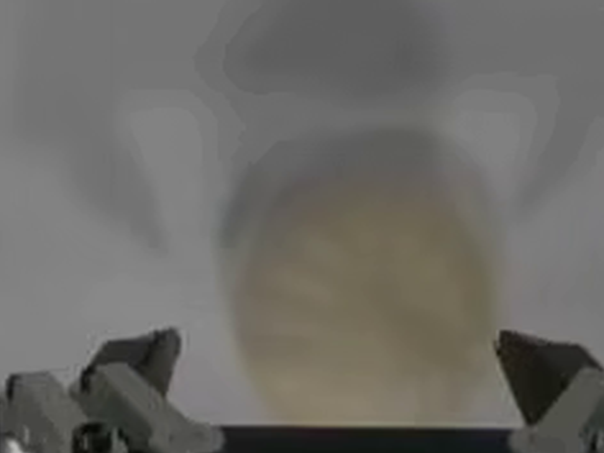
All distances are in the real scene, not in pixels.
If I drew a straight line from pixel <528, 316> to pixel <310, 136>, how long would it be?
Roughly 96 millimetres.
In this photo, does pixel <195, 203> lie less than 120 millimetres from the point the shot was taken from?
Nope
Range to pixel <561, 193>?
Roughly 284 millimetres.
